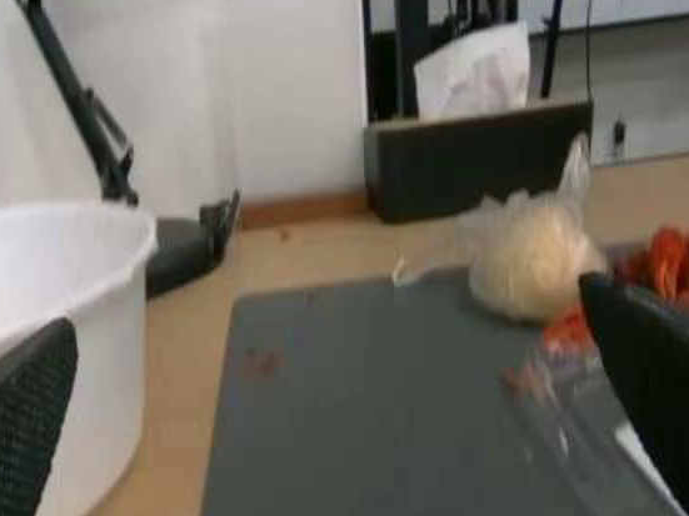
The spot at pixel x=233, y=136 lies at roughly 70.0 cm from the camera.
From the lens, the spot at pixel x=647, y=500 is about 27.3 cm away.
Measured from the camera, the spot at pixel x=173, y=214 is 73.2 cm away.
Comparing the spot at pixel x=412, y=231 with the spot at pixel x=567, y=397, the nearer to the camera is the spot at pixel x=567, y=397.
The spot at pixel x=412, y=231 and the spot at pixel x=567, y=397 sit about 31.1 cm from each other.
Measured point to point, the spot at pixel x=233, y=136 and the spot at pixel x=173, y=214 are 10.9 cm apart.
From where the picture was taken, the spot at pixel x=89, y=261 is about 38.4 cm away.
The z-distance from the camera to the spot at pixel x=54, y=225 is 39.4 cm.
